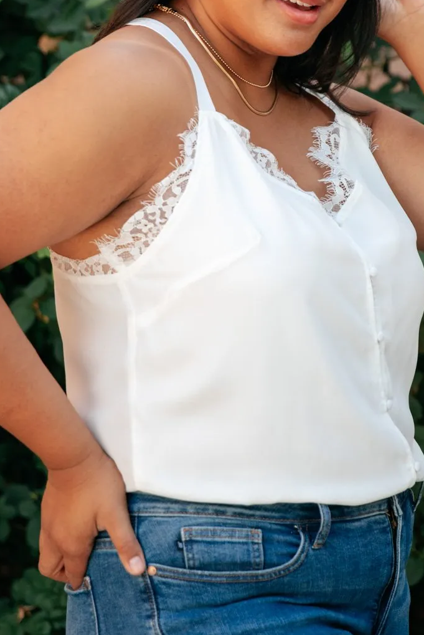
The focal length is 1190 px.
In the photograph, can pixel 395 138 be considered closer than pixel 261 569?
No

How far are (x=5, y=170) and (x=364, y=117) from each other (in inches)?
29.9

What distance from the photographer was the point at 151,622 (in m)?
1.40

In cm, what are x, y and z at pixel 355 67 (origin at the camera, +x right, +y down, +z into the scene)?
(23, -40, 187)

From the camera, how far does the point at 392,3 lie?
1885mm

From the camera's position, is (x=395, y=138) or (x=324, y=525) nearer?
(x=324, y=525)

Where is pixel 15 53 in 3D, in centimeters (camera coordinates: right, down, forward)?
(-47, -64, 283)

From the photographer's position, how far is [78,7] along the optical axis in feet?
9.11

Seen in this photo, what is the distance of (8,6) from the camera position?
112 inches

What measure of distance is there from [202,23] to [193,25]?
2 centimetres

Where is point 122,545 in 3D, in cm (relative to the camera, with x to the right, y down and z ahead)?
(-11, 27, 141)

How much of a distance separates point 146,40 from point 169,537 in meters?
0.61

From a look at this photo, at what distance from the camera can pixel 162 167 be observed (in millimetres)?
1414

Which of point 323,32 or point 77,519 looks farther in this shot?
point 323,32

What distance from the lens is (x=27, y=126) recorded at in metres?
1.33

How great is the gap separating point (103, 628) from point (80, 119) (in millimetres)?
612

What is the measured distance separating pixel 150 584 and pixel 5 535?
138 centimetres

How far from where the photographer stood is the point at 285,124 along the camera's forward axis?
170 cm

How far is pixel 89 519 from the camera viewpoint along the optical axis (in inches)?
57.6

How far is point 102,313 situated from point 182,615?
0.37 meters

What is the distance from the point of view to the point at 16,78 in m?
2.90
